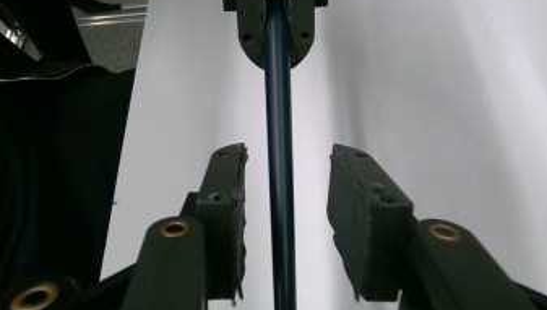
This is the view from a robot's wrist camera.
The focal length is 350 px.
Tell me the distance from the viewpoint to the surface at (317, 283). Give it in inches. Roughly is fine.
Relative to the camera, the surface at (317, 283) sits at a depth of 7 in.
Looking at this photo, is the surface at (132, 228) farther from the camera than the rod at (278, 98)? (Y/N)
Y
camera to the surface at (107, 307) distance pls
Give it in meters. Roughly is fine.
Looking through the camera, the surface at (107, 307) is about 0.06 m away.
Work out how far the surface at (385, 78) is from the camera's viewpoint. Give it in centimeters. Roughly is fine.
Along the camera's viewing axis, the surface at (385, 78) is 24 cm out.
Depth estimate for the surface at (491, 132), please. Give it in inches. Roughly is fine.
Along the camera's viewing axis, the surface at (491, 132) is 9 in out.
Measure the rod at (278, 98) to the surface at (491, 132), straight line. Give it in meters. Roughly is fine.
The distance separating the rod at (278, 98) and the surface at (491, 132) is roughly 0.18 m.
